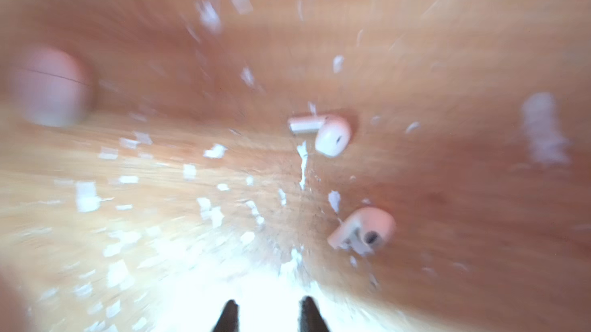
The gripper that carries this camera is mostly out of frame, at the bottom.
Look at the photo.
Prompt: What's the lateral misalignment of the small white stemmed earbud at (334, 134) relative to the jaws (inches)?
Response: Right: 1.2 in

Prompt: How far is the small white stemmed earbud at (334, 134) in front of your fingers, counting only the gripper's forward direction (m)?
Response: 0.063 m

